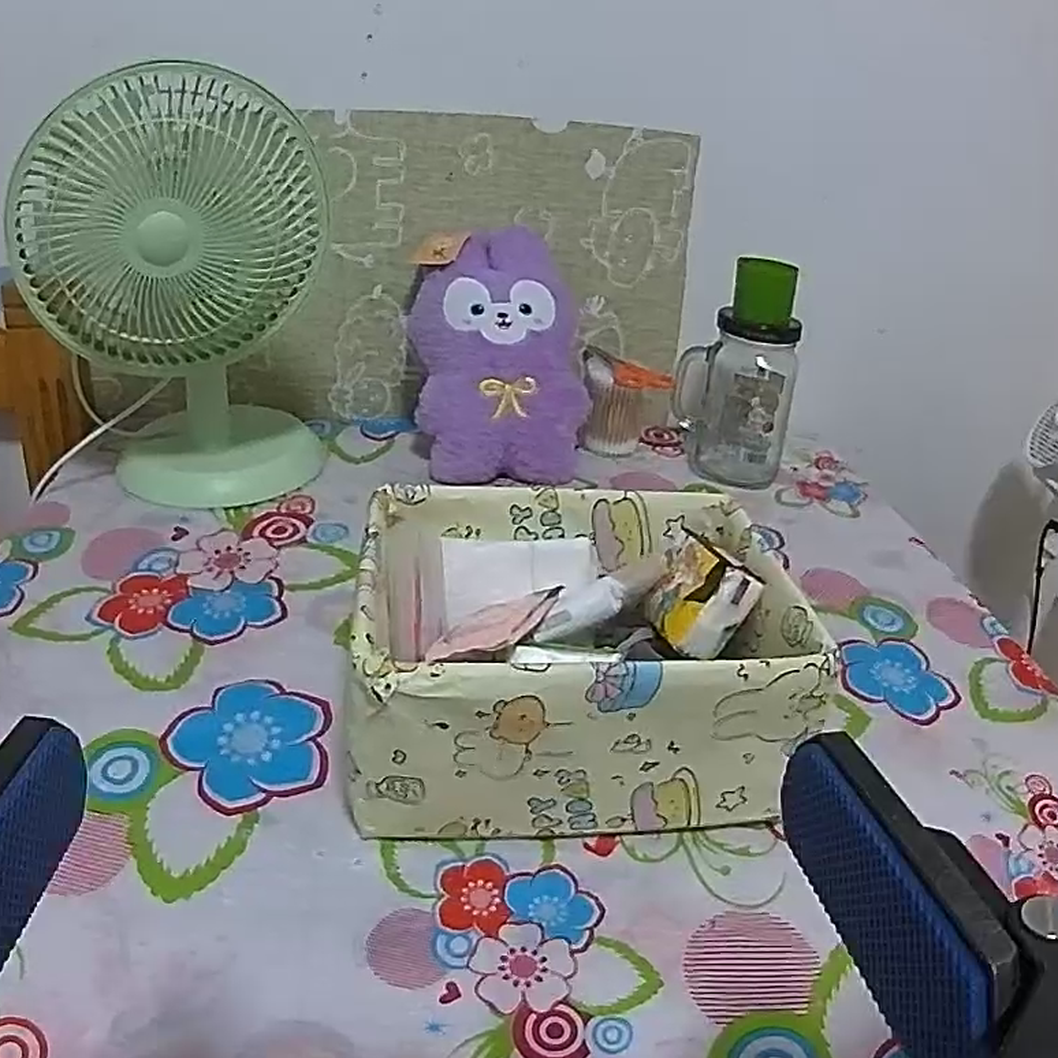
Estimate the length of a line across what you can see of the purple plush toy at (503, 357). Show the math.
True size ≈ 12.3 cm
Edges: (424, 365), (574, 351)
Size in the image = √((574 - 424)² + (365 - 351)²) = 151 px
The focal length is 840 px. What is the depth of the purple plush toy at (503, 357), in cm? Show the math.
Distance = focal length · true size / size in the image = 840 · 12.3 / 151 = 68.4 cm
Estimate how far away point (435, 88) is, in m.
0.675
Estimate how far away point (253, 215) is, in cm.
50.6
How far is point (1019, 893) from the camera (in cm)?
28.8
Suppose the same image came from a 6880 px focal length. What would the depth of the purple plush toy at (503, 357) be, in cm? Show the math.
Distance = focal length · true size / size in the image = 6880 · 12.3 / 151 = 560.4 cm
